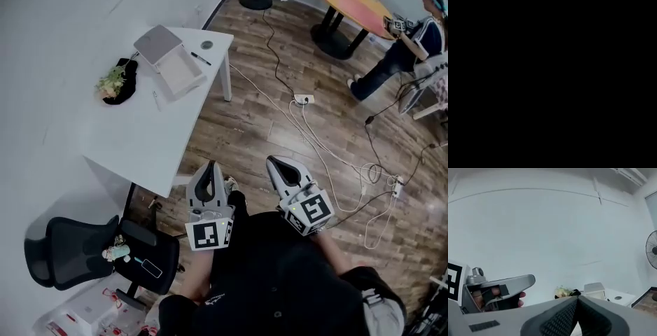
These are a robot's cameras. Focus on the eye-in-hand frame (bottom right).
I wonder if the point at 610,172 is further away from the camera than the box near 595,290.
Yes.
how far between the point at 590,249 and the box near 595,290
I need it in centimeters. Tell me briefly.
Somewhere around 57.3 cm.
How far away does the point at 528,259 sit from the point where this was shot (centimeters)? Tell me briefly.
Depth: 100.1 cm.
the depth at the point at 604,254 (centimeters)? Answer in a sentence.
I'd say 115.6 cm.
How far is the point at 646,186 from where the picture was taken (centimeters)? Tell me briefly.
Close to 107.9 cm.
